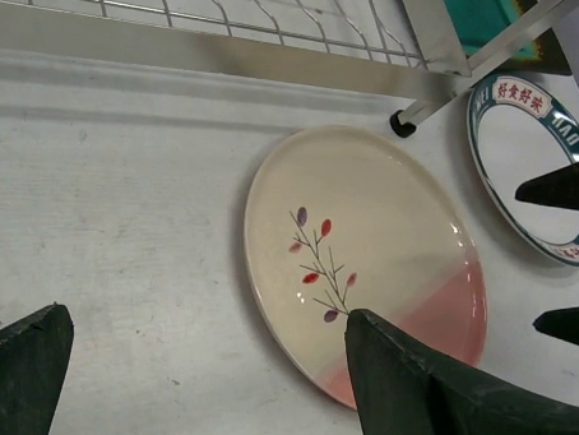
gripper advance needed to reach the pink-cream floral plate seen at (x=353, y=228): 16.8 cm
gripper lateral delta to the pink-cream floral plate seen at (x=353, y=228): right 9.8 cm
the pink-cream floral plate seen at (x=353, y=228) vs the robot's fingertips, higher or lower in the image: higher
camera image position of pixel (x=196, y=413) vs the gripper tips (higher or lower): lower
